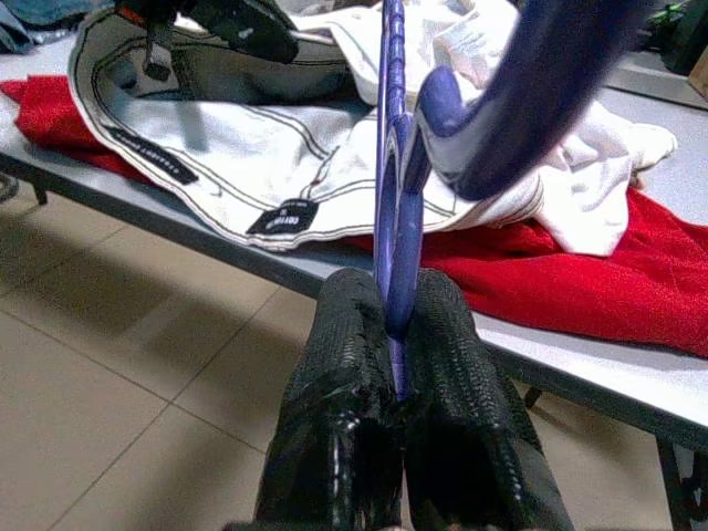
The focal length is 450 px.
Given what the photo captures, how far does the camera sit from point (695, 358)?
225mm

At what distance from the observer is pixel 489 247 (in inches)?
8.99

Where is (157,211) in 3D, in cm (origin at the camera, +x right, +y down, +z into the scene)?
(-11.3, -2.9, 25.9)

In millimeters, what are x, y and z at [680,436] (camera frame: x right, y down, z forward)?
(152, 80, 202)

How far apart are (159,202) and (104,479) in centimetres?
79.0

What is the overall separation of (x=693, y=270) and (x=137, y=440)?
3.128 feet

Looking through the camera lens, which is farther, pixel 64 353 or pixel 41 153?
pixel 64 353

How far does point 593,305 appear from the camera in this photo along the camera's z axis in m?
0.213

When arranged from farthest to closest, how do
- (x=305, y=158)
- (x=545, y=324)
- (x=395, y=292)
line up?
(x=305, y=158), (x=545, y=324), (x=395, y=292)

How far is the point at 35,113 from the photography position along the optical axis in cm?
30.0

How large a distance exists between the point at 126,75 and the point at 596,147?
302 mm

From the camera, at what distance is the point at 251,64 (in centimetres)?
29.7

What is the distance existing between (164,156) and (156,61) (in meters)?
0.051

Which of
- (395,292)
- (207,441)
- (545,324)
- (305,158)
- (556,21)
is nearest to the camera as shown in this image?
(556,21)

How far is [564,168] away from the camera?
10.55 inches

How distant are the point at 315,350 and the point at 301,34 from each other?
27.1 centimetres

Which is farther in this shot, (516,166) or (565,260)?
(565,260)

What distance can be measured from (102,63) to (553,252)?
0.283 meters

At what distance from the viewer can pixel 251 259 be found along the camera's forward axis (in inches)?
9.77

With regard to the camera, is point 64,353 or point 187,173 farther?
point 64,353

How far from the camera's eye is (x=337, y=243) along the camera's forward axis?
0.820 feet

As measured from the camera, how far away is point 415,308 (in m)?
0.078

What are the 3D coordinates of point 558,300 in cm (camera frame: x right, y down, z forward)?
(10.0, 1.9, 21.4)
